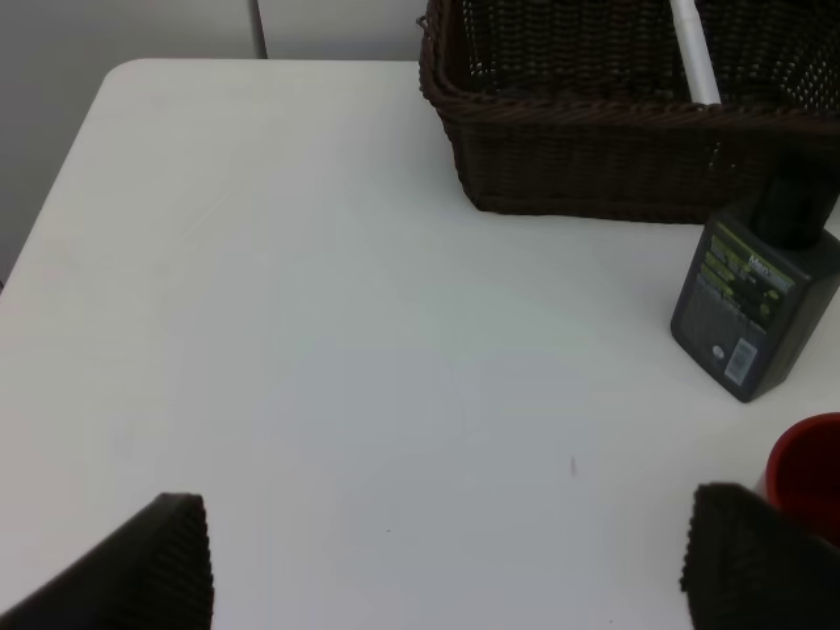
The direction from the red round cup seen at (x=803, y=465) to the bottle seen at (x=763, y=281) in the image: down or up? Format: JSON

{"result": "up"}

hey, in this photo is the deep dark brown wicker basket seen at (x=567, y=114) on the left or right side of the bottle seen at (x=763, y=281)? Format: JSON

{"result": "left"}

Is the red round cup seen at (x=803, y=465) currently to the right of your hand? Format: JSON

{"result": true}

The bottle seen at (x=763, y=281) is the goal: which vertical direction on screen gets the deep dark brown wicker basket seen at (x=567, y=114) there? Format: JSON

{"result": "down"}

